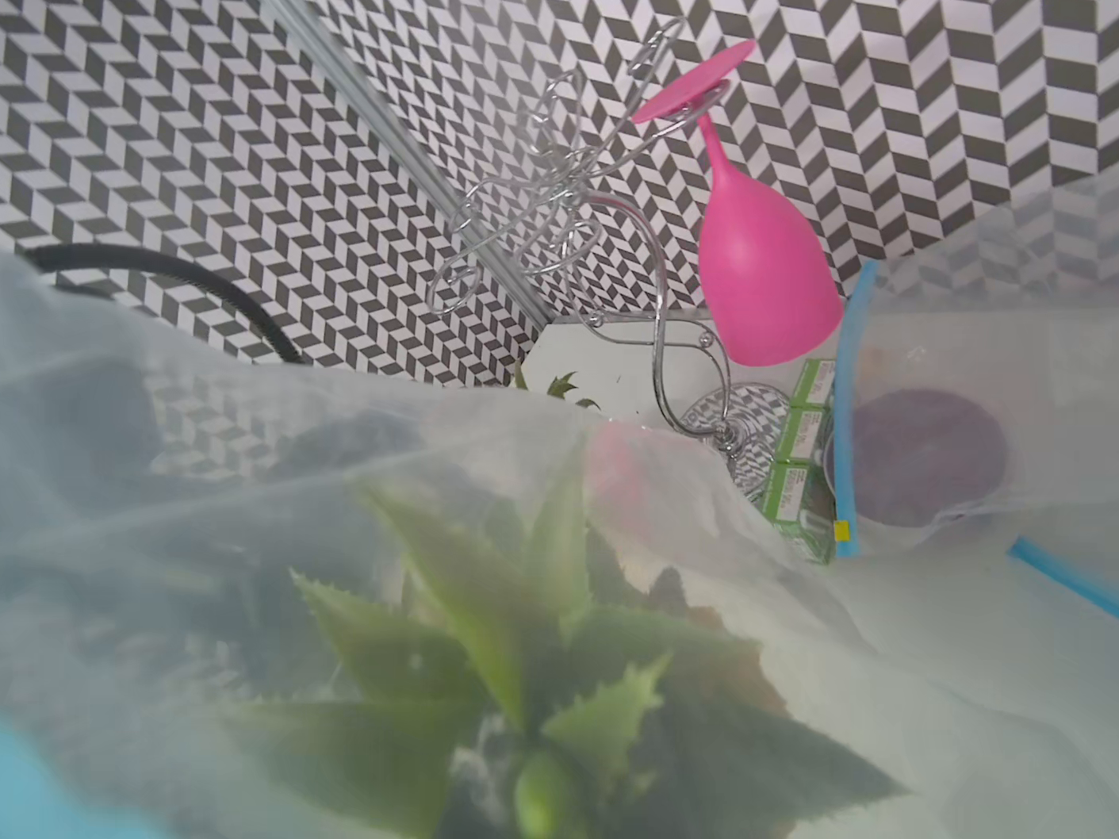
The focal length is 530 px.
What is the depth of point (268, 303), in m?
0.711
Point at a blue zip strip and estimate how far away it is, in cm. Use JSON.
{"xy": [847, 548], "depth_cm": 36.7}
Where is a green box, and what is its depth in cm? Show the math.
Position in the image: (799, 442)
Edges: (791, 462), (811, 408)
Size in the image = sqrt((811 - 791)^2 + (462 - 408)^2) = 58 px
Real size: about 4.8 cm
Distance from the camera = focal length * real size / size in the image = 530 * 4.8 / 58 = 43.9 cm
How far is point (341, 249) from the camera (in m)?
0.765
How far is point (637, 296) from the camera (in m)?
0.777
